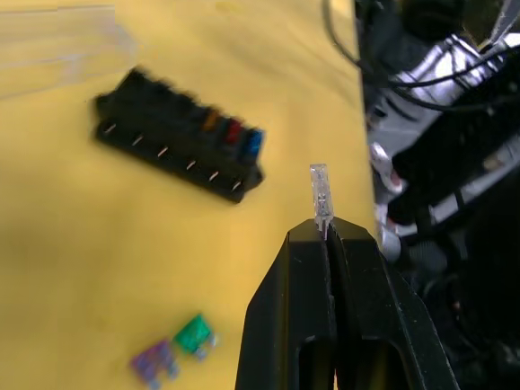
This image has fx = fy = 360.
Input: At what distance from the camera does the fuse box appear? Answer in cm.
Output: 19.8 centimeters
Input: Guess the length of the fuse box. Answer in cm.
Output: 10.5 centimeters
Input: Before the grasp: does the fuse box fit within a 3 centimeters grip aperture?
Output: Nope
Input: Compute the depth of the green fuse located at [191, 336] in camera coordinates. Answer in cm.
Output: 16.1 centimeters
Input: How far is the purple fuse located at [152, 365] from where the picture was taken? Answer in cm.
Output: 15.2 centimeters
